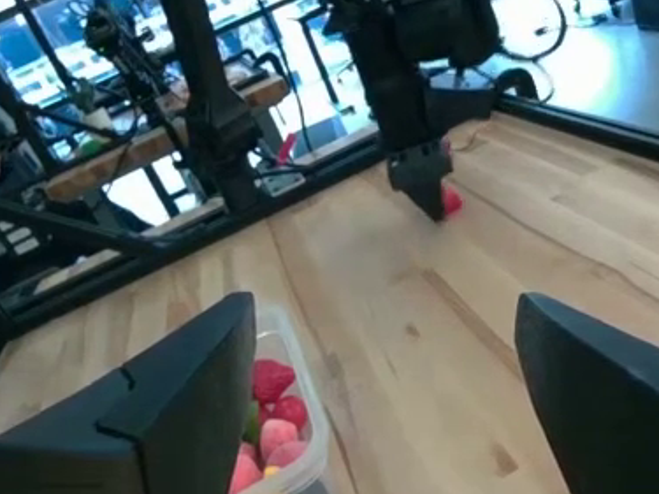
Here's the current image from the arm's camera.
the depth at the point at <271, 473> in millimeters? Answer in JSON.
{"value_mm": 335}

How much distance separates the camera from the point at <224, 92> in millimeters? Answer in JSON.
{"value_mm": 687}

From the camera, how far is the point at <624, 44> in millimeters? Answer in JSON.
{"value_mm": 3197}

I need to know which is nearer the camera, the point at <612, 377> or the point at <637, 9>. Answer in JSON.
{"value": "point at <612, 377>"}

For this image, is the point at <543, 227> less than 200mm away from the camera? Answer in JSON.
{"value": false}

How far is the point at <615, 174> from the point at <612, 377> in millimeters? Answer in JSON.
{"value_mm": 505}

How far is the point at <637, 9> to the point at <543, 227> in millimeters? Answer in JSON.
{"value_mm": 3424}

